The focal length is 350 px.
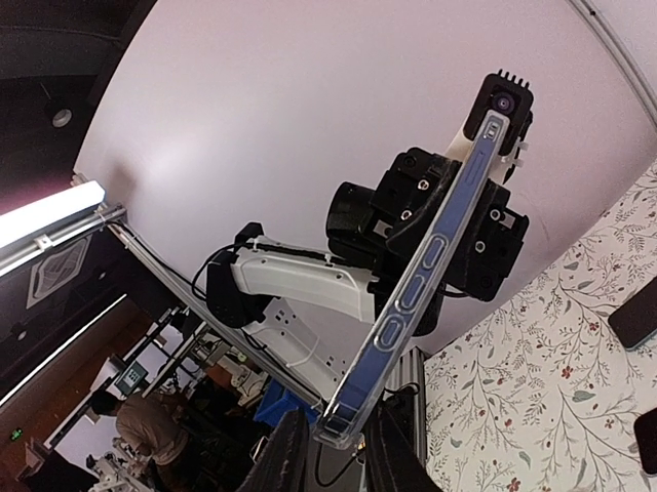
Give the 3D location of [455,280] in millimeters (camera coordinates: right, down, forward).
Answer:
(69, 20, 185)

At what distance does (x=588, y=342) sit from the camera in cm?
36.9

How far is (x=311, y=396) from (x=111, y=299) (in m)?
5.098

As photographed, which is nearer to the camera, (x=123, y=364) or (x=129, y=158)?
(x=129, y=158)

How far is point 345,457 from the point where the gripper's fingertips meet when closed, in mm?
634

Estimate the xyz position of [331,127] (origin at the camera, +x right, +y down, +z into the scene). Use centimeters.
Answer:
(0.2, -20.9, 60.5)

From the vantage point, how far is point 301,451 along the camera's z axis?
2.75 inches

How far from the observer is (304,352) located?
1.602 ft

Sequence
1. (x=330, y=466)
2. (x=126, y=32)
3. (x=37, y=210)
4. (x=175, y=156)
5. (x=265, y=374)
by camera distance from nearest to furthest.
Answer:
(x=37, y=210)
(x=330, y=466)
(x=175, y=156)
(x=265, y=374)
(x=126, y=32)

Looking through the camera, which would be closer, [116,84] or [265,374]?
[116,84]

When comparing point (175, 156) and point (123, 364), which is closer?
point (175, 156)

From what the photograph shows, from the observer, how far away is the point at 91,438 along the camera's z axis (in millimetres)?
2390

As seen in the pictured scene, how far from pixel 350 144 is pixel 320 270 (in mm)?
320

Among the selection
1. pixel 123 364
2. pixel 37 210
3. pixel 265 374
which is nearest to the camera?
pixel 37 210

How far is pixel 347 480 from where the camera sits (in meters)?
0.542

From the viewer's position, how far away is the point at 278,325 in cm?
47.1

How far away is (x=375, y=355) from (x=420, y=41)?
1.934ft

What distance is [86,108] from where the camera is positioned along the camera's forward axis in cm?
211.1

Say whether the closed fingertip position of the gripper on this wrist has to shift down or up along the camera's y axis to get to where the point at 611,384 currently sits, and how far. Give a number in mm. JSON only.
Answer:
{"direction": "down", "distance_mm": 113}

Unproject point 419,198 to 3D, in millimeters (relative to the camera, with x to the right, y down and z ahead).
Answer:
(55, -28, 209)

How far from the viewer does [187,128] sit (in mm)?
649

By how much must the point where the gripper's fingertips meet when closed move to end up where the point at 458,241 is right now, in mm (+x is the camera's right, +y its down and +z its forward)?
(40, -53, 14)

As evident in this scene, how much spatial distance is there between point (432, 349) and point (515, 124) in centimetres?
63.3

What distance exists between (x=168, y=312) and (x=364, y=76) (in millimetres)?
783

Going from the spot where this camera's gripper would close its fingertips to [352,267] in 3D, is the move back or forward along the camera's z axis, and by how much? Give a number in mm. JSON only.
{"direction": "forward", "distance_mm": 262}

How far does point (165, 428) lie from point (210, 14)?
2727 millimetres

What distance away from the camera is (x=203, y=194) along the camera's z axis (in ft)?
2.291
